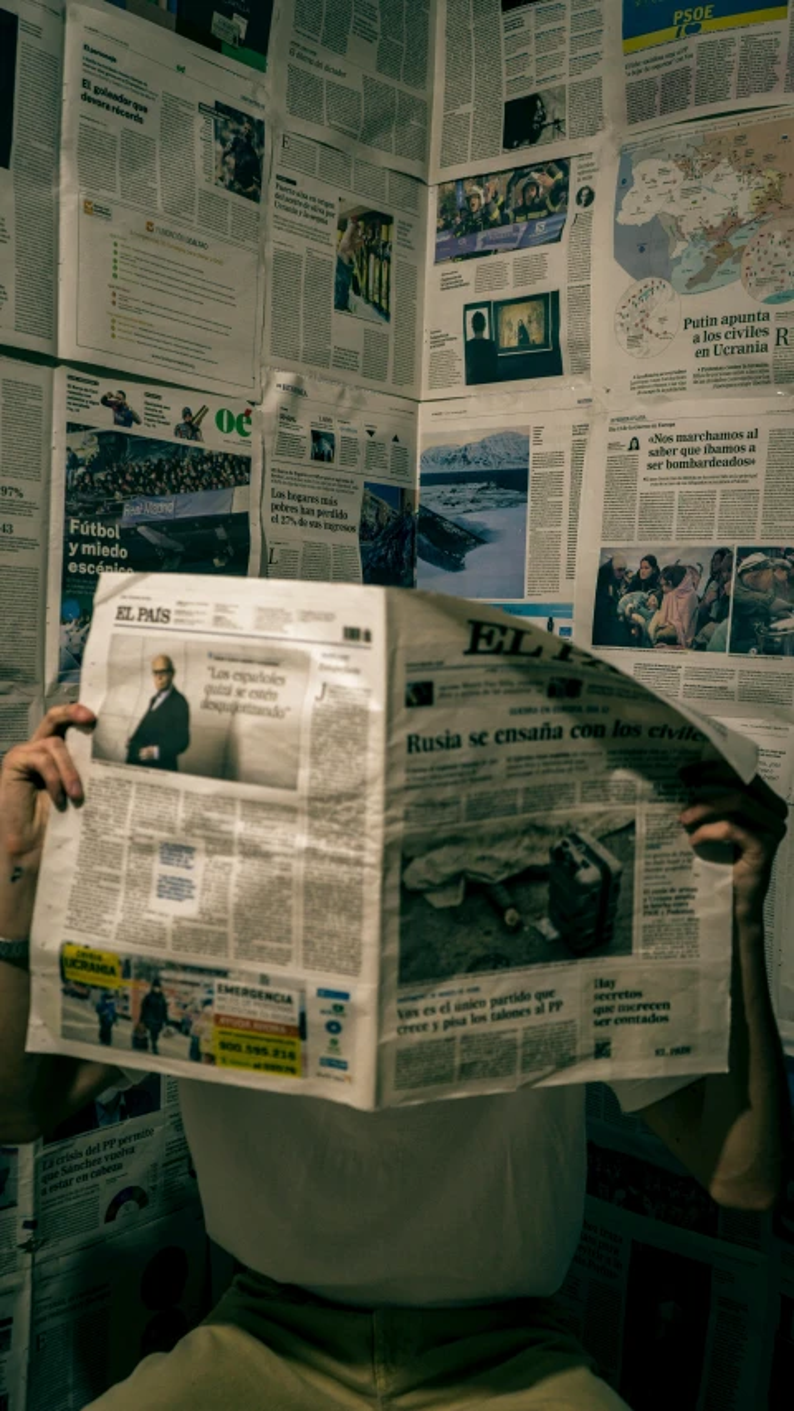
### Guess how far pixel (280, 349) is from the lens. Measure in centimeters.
164 cm.

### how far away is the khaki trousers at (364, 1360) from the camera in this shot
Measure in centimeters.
120 cm.

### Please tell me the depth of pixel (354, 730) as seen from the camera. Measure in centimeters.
101 cm.

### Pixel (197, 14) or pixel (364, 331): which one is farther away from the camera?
Pixel (364, 331).

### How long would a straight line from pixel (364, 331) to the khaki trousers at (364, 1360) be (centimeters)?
117 cm.

